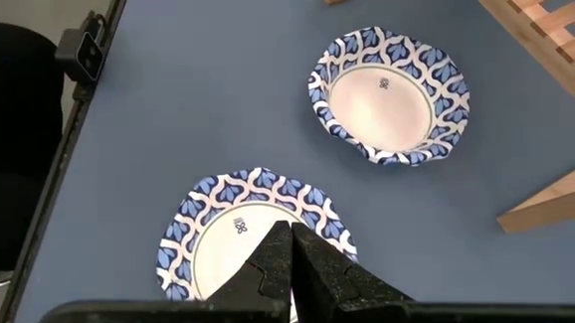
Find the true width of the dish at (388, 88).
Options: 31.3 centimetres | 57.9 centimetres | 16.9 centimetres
16.9 centimetres
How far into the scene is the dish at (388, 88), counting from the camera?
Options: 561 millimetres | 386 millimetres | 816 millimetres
386 millimetres
